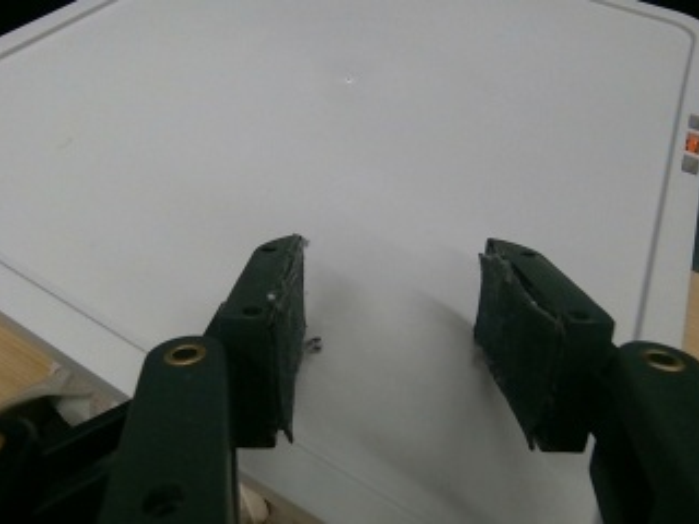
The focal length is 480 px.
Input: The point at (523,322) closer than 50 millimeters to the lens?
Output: No
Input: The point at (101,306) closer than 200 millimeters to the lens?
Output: Yes
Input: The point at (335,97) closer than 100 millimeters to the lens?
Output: No
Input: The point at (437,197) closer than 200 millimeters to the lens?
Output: Yes
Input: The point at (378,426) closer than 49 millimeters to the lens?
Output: No
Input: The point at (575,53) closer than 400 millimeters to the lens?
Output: Yes
